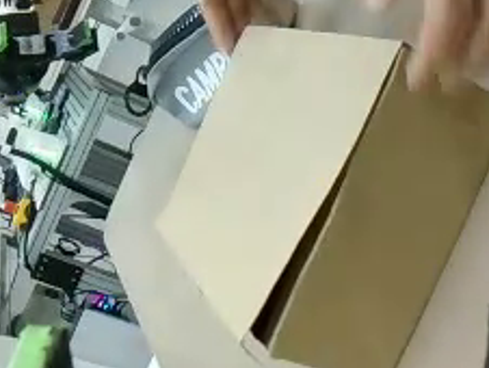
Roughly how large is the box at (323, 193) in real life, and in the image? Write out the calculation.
True size ≈ 18.7 cm
Edge pixels: (252, 348), (394, 42)
Size in the image = √((394 − 252)² + (348 − 42)²) = 337 px
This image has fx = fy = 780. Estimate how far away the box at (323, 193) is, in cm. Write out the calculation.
Depth = focal length × true size / size in the image = 780 × 18.7 / 337 = 43.3 cm
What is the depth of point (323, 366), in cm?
42.0
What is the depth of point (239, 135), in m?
0.555
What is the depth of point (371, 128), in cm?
40.2
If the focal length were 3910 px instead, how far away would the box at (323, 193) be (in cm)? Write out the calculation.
Depth = focal length × true size / size in the image = 3910 × 18.7 / 337 = 217.0 cm
